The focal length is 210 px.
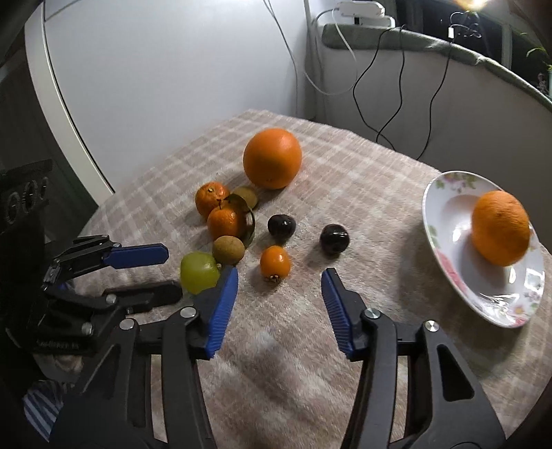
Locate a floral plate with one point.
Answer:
(449, 235)

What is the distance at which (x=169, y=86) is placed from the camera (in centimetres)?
30.2

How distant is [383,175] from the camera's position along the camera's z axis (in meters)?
0.231

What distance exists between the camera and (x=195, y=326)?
0.231 ft

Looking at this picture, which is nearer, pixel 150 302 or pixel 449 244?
pixel 150 302

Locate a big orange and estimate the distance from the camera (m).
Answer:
(272, 158), 0.204 m

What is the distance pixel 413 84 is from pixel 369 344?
21.34 inches

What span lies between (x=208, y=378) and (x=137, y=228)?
0.657 ft

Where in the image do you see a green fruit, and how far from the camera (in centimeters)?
(199,272), 14.8 centimeters

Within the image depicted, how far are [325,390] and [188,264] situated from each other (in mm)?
134

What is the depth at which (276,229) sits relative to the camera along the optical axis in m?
0.183

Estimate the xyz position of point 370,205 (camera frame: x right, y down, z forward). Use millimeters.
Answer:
(95, -13, 204)

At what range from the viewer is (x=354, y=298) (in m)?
0.087

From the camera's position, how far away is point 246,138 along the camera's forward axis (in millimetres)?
333

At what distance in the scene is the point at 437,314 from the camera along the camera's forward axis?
119 millimetres

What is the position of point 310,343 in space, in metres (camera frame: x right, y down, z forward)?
(0.023, 0.086, 0.127)

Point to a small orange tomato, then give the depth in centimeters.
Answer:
(275,262), 15.6 centimeters

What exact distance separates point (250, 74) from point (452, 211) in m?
0.478

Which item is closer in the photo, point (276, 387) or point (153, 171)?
point (276, 387)

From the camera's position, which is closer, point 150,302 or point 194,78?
point 150,302

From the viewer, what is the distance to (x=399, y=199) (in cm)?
20.3
